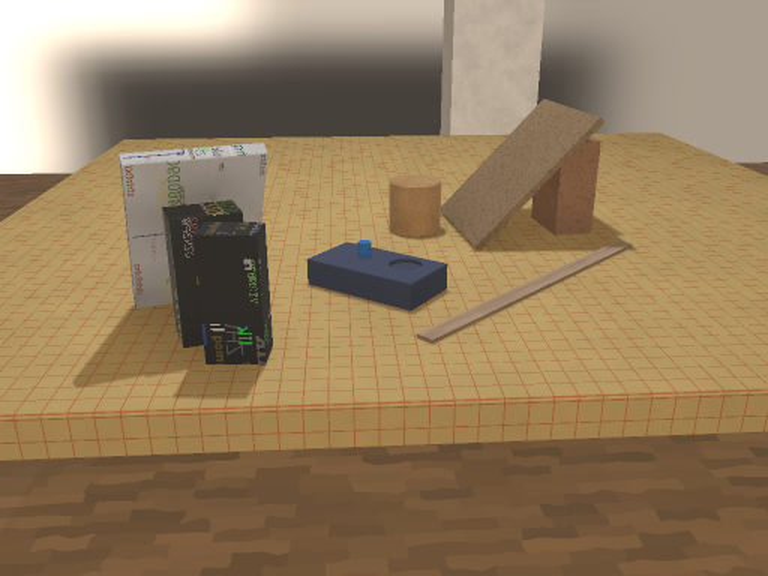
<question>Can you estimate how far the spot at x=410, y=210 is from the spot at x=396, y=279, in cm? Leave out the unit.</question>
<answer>16</answer>
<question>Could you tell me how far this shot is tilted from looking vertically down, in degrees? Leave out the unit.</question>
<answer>68</answer>
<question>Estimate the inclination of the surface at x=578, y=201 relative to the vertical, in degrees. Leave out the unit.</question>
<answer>0</answer>
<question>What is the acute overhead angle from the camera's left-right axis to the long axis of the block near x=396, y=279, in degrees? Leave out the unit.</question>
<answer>34</answer>
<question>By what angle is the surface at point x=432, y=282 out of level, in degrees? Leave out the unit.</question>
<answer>89</answer>
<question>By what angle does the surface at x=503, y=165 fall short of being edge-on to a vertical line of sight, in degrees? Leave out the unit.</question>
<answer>44</answer>
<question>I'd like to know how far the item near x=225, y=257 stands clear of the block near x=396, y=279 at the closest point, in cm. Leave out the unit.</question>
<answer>10</answer>
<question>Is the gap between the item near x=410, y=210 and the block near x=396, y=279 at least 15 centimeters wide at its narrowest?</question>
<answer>no</answer>
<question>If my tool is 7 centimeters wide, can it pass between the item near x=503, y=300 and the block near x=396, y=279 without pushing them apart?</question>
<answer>no</answer>
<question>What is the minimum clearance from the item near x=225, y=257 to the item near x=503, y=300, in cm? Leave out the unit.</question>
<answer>9</answer>
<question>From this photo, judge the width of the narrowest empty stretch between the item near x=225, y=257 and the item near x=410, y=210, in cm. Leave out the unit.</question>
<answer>25</answer>
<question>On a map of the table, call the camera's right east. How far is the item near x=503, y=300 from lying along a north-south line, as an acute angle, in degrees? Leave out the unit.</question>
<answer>44</answer>
